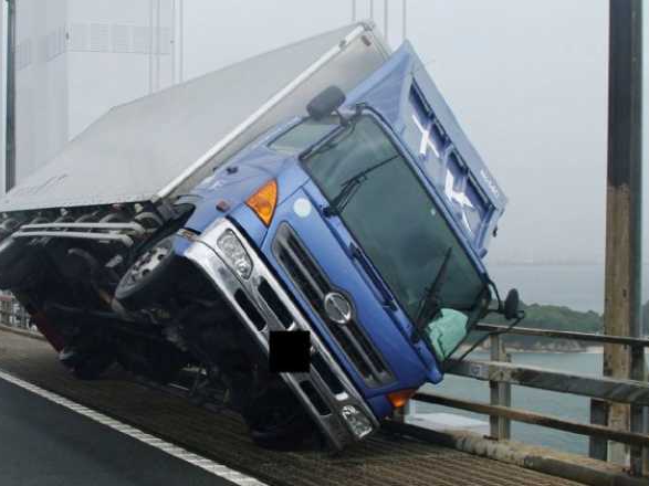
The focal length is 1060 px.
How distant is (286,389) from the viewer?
26.2ft

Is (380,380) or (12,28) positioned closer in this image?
(380,380)

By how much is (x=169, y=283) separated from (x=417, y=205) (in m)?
1.88

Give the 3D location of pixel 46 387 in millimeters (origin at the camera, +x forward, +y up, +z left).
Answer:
(12442, -1724, 3308)

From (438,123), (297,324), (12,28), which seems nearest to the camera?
(297,324)

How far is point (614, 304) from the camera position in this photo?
7809mm

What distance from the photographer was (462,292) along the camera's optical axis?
7941 mm

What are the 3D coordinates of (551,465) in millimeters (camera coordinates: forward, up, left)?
(7689, -1584, -1605)

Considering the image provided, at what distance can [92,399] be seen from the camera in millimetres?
11445

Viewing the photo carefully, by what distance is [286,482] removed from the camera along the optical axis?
24.0 ft

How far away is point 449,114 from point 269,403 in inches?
108

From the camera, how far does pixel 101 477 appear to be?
24.5ft

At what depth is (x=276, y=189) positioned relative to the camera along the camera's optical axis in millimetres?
7220

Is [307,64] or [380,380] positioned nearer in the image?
[380,380]

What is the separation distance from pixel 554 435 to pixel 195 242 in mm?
4146

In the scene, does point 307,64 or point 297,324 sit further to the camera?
point 307,64

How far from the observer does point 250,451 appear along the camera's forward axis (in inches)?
334

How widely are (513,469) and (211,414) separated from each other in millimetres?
3572

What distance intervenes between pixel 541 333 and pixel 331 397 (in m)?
1.95

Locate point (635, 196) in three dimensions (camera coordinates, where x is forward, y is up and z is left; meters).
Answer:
(7.72, 0.33, -2.20)

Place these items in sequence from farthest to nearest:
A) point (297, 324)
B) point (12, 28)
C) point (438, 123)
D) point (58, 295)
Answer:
point (12, 28) → point (58, 295) → point (438, 123) → point (297, 324)

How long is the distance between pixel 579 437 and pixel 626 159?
2756 mm

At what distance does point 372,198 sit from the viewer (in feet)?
24.9
